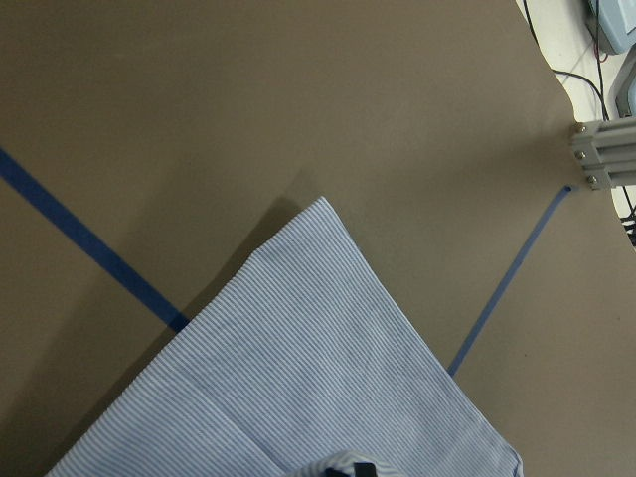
Which is closer to where the photo was taken from, the surface at (64, 121) or the surface at (502, 207)? Format: JSON
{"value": "surface at (64, 121)"}
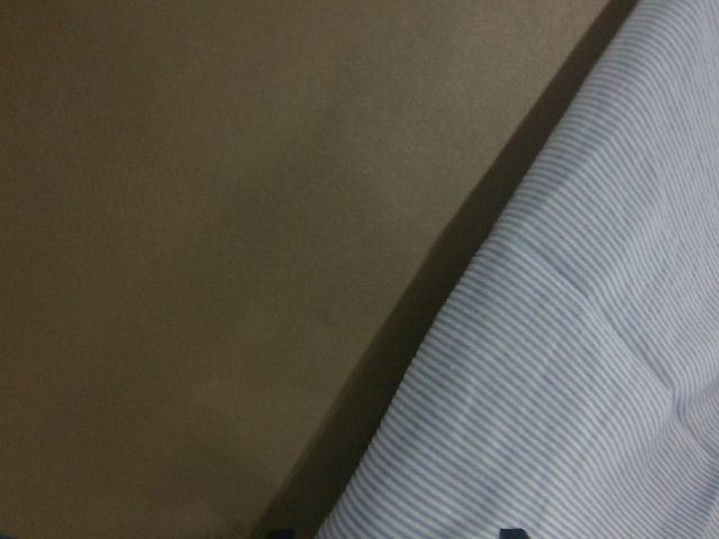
Which is closer to where the photo was taken from, the surface at (155, 309) or the surface at (365, 495)? Format: JSON
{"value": "surface at (155, 309)"}
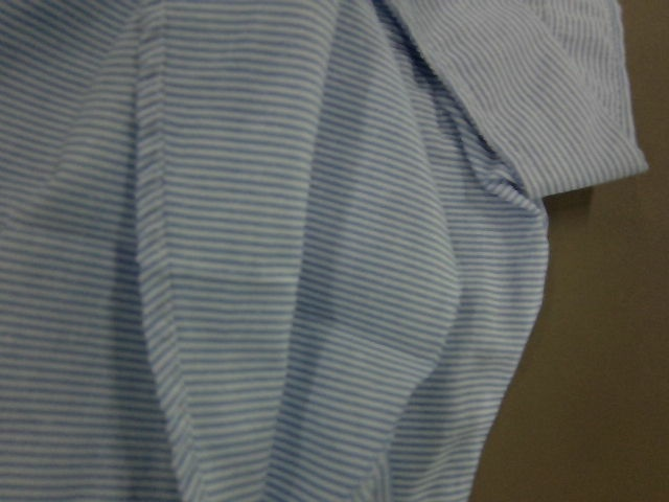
Which is closer to where the photo was taken from, the surface at (125, 141) or the surface at (387, 96)? Format: JSON
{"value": "surface at (125, 141)"}
